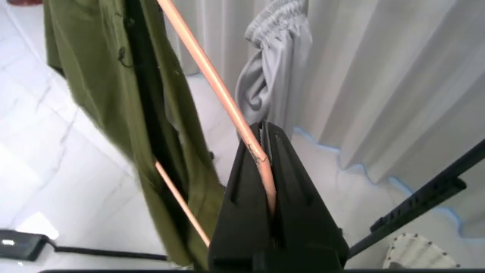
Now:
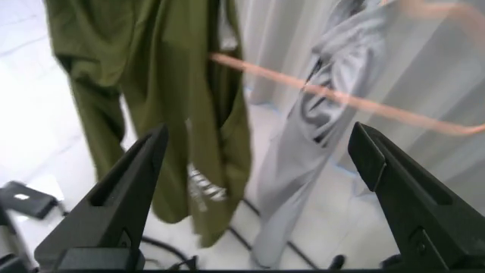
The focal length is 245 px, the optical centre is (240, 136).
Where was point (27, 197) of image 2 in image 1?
[13, 242]
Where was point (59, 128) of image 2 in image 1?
[36, 165]
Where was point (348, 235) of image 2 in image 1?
[341, 208]
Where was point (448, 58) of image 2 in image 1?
[395, 20]
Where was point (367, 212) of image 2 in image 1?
[356, 182]
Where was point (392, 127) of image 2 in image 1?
[361, 96]
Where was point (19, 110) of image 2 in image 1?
out of view
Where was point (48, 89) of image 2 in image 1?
[17, 129]
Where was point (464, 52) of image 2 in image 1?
[407, 12]
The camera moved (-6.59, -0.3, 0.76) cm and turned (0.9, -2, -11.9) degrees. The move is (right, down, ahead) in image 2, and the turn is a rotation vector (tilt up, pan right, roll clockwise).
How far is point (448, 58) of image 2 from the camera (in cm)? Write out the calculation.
Same point in image 1: (395, 20)
Lens distortion: too large to triangulate
Depth by eye ≈ 79.4 cm
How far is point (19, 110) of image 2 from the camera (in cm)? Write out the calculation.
Same point in image 1: out of view, so can't triangulate
Depth by eye ≈ 127.7 cm
